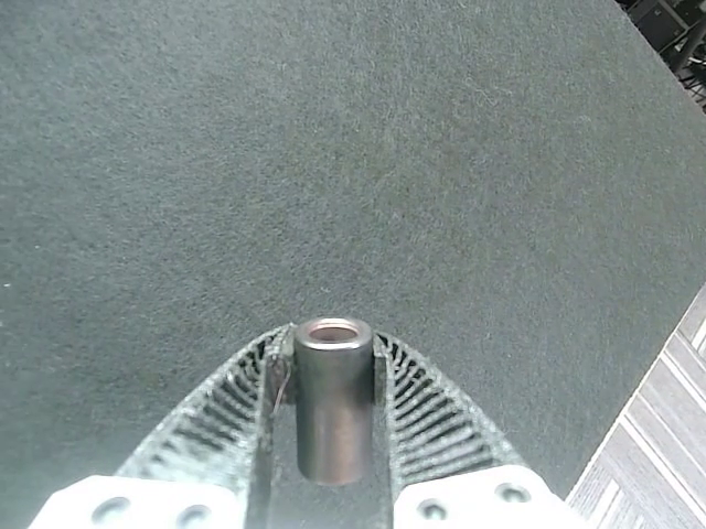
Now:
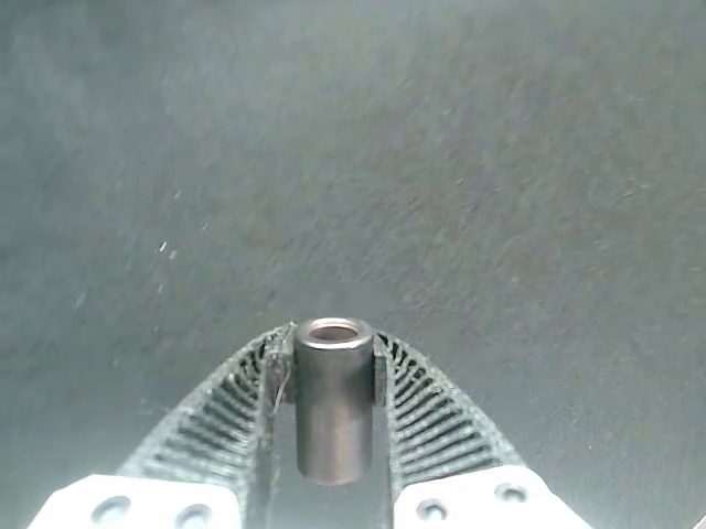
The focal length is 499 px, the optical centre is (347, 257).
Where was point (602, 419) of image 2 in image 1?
[514, 325]
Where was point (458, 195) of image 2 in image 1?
[318, 145]
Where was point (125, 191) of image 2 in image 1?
out of view
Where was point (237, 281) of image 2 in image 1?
[90, 293]
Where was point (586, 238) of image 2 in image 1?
[460, 156]
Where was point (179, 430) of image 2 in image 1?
on the gripper
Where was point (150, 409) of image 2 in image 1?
[23, 450]
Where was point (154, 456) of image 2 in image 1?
on the gripper
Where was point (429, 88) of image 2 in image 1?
[261, 43]
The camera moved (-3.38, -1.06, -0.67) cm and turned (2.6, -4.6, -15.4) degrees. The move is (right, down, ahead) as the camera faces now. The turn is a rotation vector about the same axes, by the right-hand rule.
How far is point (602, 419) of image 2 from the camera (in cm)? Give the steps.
In image 1: (514, 325)
Lens distortion: small
With the camera's turn undone = (514, 325) rotated by (-2.6, 4.6, 15.4) degrees = (533, 399)
Parallax in x = 533 - 602 = -69 px
Pixels from centre = 533 - 347 = 186 px
Depth = (focal length * move right - pixels from centre * move ahead) / parallax = (499 * (-3.38) - 186 * (-0.67)) / (-69) = (-1686.62 - (-124.62)) / (-69) = -1562 / (-69) = 22.6 cm
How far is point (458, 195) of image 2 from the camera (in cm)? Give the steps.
In image 1: (318, 145)
Lens distortion: small
With the camera's turn undone = (318, 145) rotated by (-2.6, 4.6, 15.4) degrees = (385, 170)
Parallax in x = 385 - 458 = -73 px
Pixels from centre = 385 - 347 = 38 px
Depth = (focal length * move right - pixels from centre * move ahead) / parallax = (499 * (-3.38) - 38 * (-0.67)) / (-73) = (-1686.62 - (-25.46)) / (-73) = -1661.16 / (-73) = 22.8 cm
